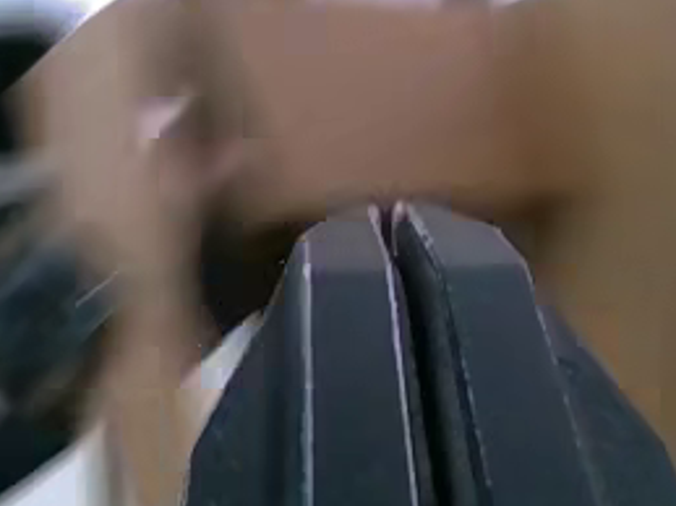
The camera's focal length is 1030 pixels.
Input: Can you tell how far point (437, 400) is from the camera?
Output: Around 69 millimetres.
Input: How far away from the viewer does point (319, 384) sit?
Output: Around 67 millimetres.
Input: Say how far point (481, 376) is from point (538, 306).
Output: Around 12 millimetres.
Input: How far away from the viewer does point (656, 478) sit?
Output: Around 66 millimetres.
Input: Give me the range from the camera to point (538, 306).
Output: Around 77 millimetres.
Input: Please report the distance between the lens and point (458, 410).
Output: Around 66 millimetres.
